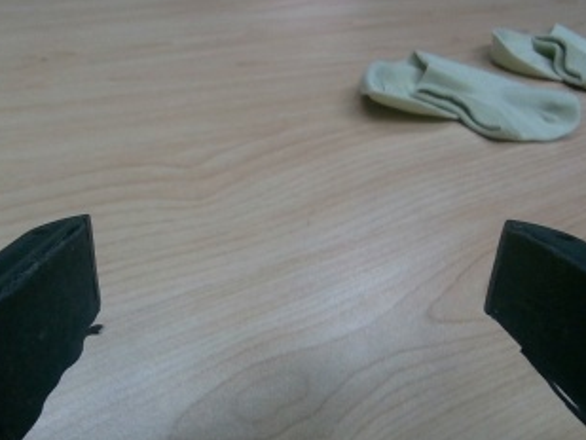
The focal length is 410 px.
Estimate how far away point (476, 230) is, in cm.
18.6
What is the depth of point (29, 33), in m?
0.333
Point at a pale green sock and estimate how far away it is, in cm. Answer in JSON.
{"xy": [429, 86], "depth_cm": 26.8}
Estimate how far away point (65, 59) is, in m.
0.299
